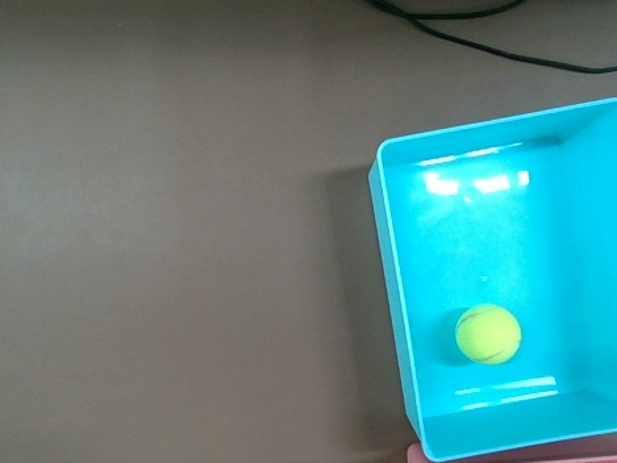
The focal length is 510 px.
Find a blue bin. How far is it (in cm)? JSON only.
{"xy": [511, 212], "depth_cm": 58.3}
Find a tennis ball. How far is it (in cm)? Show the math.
Pixel: (487, 330)
Edge pixels: (488, 304), (488, 363)
Size in pixels = 363 - 304 = 59 px
Actual size ≈ 6.3 cm
Depth = focal length × actual size / size in pixels = 510 × 6.3 / 59 = 54.5 cm
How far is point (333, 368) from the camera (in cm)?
60.0
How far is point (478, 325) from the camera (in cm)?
53.7
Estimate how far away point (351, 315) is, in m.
0.595
